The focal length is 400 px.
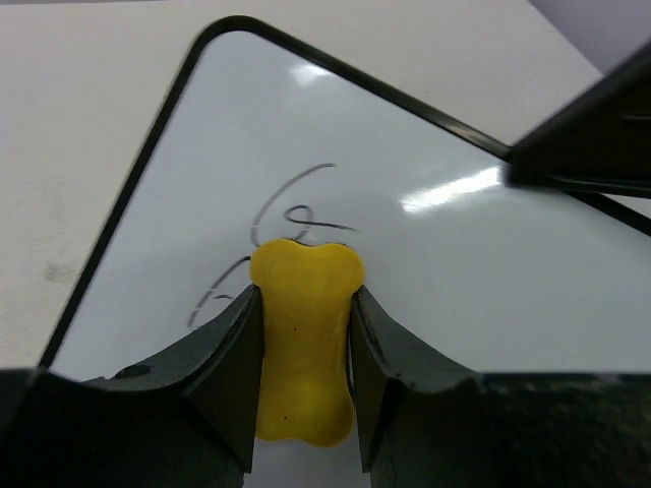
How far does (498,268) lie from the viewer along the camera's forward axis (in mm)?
153

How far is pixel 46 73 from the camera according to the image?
0.30 m

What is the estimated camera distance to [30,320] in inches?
8.47

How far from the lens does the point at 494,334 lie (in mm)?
155

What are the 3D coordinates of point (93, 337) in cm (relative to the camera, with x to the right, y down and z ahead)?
(-9.1, 3.5, 15.7)

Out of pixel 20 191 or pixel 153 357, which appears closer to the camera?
pixel 153 357

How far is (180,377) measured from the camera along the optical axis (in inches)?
2.74

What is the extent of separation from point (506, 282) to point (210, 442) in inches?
4.86

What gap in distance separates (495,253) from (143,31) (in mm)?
354

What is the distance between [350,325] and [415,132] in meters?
0.07

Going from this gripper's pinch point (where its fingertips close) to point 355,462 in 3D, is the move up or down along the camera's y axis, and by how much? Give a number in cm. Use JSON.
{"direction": "down", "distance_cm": 6.8}

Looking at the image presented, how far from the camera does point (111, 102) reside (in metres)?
0.30

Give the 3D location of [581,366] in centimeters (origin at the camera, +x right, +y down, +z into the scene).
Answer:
(10.3, 4.7, 15.8)

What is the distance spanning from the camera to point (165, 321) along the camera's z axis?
6.08 inches

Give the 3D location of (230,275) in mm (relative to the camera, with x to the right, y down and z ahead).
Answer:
(-36, 10, 154)

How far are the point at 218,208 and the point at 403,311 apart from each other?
81mm

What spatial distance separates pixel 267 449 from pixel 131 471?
11.9 cm

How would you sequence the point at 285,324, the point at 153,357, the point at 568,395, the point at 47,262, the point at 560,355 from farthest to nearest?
the point at 47,262, the point at 560,355, the point at 285,324, the point at 153,357, the point at 568,395

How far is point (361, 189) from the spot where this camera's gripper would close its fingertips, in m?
0.04

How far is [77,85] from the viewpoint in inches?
11.85

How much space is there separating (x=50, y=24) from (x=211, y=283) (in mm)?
318

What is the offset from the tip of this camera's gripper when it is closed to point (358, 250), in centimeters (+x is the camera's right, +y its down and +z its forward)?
(1.8, -1.6, 0.2)

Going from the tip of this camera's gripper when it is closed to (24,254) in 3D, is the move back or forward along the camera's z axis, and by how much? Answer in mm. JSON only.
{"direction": "forward", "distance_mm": 82}

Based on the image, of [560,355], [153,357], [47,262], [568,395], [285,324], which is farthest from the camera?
[47,262]

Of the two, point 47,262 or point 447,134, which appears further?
point 47,262

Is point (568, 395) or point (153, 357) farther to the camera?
point (153, 357)

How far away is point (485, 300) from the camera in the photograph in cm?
15.4
